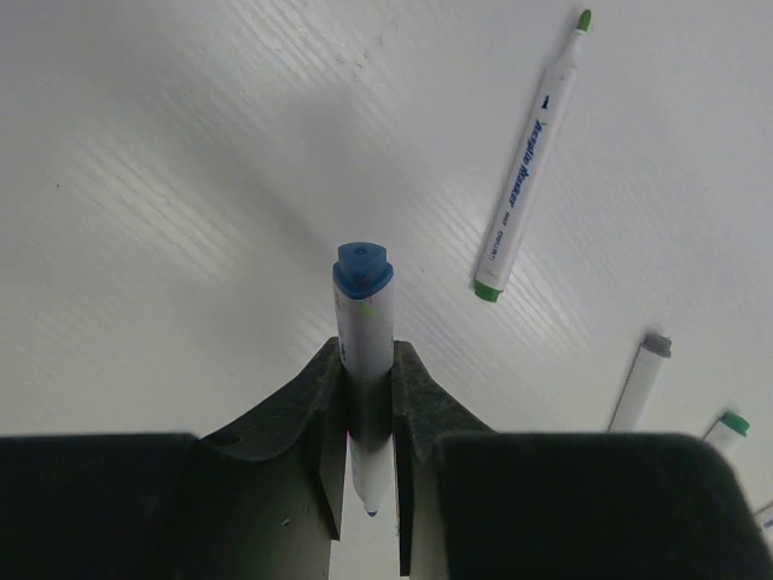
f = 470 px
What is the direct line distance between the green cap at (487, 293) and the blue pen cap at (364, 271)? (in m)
Approximately 0.107 meters
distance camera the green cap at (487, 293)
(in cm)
Approximately 19.8 centimeters
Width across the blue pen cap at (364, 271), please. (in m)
Approximately 0.014 meters
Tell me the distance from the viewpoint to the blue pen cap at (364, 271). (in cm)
Approximately 10.2 centimeters
